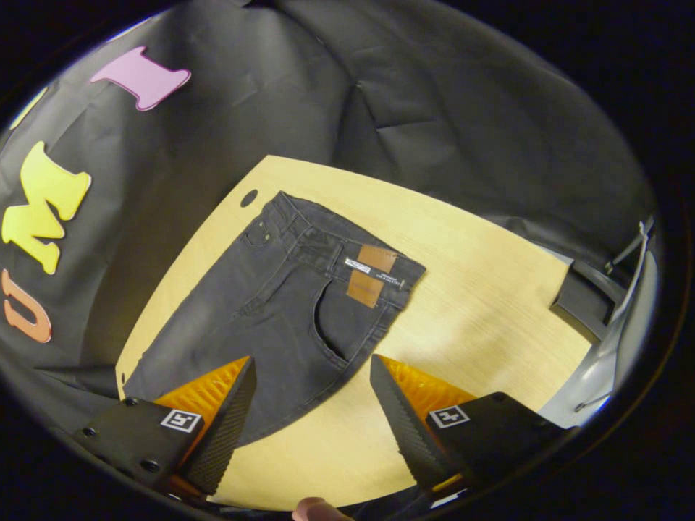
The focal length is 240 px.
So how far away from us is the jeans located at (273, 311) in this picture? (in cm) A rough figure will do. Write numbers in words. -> Twenty-four centimetres.
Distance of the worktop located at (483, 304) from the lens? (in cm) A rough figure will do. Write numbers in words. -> Seventeen centimetres.
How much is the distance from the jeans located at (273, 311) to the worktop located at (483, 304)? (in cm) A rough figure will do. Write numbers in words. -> Twenty-one centimetres.
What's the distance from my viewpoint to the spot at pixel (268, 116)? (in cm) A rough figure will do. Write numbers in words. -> Fifty-two centimetres.
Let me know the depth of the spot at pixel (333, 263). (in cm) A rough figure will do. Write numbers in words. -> Twenty-four centimetres.
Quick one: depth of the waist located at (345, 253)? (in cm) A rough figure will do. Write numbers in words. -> Twenty-three centimetres.
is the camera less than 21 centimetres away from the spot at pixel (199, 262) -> No.
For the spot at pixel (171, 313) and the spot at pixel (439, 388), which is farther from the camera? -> The spot at pixel (171, 313).
